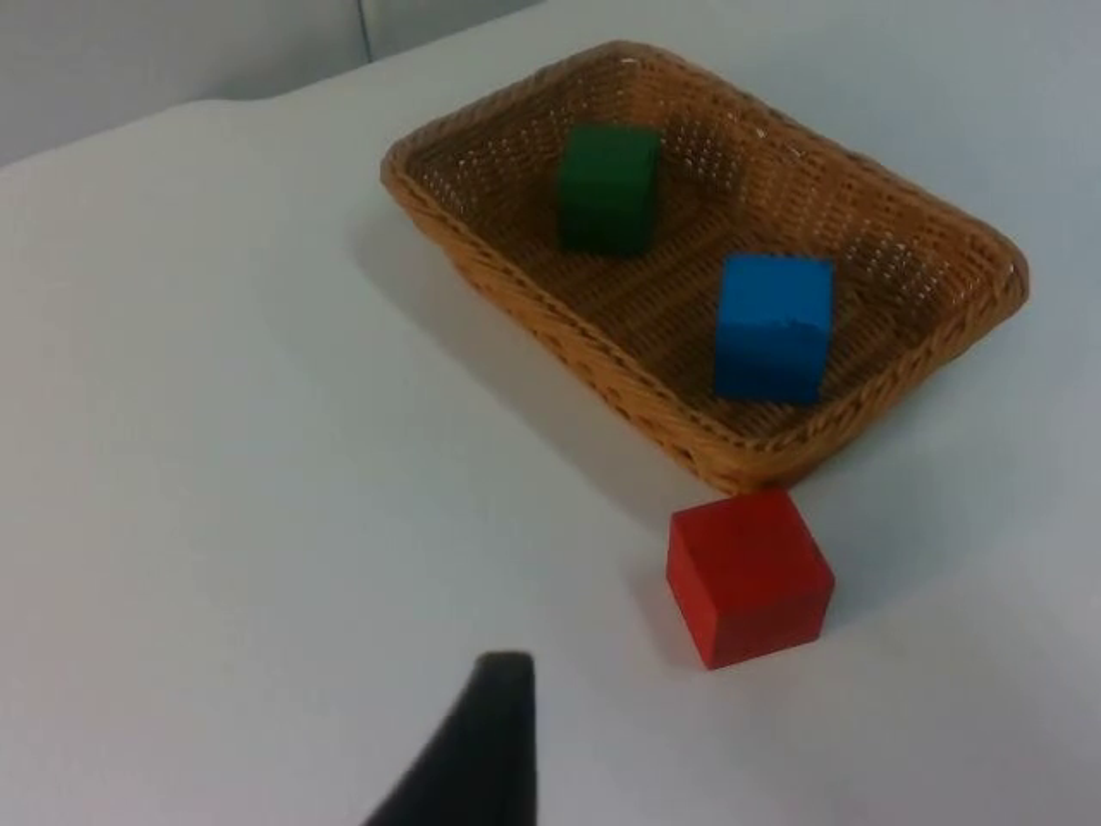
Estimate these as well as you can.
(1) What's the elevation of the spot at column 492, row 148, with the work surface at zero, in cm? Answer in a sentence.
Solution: Measured up from the work surface, the spot at column 492, row 148 is at 4.5 centimeters.
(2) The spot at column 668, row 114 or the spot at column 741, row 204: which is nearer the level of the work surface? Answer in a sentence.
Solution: The one that's lower is the spot at column 741, row 204.
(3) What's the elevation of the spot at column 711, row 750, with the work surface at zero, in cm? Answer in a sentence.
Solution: Relative to the work surface, the height of the spot at column 711, row 750 is 0.0 centimeters.
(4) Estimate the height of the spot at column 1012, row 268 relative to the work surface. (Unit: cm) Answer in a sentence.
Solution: Relative to the work surface, the height of the spot at column 1012, row 268 is 6.7 centimeters.
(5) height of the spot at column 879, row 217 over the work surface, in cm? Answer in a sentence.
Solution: The spot at column 879, row 217 is 5.2 centimeters above the work surface.
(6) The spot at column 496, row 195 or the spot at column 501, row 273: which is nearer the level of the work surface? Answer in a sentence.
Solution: The one that's lower is the spot at column 496, row 195.
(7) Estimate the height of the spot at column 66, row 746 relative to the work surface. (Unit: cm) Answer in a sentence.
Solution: Measured up from the work surface, the spot at column 66, row 746 is at 0.0 centimeters.
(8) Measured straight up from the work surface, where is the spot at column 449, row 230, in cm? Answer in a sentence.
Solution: Relative to the work surface, the height of the spot at column 449, row 230 is 6.6 centimeters.
